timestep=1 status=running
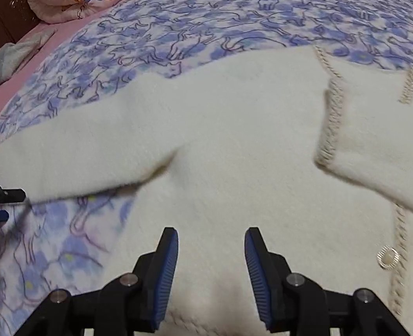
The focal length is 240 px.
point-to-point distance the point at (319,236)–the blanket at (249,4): 577 mm
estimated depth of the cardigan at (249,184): 240 mm
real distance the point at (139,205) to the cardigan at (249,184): 121 mm
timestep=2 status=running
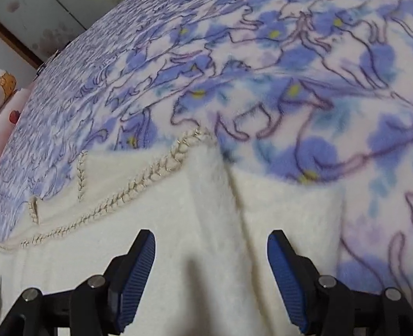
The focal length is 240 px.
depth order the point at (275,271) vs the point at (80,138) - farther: the point at (80,138)
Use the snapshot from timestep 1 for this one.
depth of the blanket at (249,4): 509 mm
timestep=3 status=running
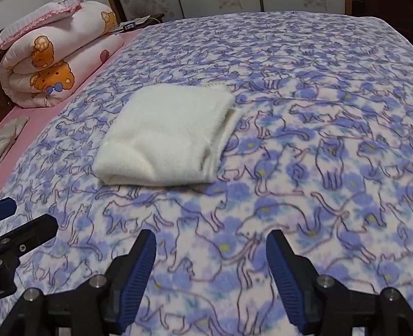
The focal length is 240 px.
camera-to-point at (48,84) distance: 886 mm
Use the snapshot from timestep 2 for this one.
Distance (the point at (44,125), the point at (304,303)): 683 mm
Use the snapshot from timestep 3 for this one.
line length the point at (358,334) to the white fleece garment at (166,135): 491 mm
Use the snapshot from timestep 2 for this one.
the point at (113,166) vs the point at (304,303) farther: the point at (113,166)
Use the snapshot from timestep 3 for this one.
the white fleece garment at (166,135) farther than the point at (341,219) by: 131 mm
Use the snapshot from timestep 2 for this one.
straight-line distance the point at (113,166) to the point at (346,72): 244 mm
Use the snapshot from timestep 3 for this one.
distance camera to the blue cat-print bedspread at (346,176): 389 mm
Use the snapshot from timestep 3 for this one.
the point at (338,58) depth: 664 mm
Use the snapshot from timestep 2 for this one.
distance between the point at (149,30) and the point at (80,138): 287 mm
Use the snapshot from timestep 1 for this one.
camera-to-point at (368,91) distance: 280 mm
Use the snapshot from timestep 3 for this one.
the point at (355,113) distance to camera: 482 mm
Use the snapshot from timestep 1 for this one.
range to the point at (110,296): 68 mm
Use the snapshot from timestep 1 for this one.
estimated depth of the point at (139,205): 256 mm
